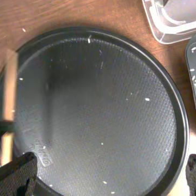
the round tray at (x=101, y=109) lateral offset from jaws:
left by 1.7 cm
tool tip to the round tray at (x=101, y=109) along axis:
20.2 cm
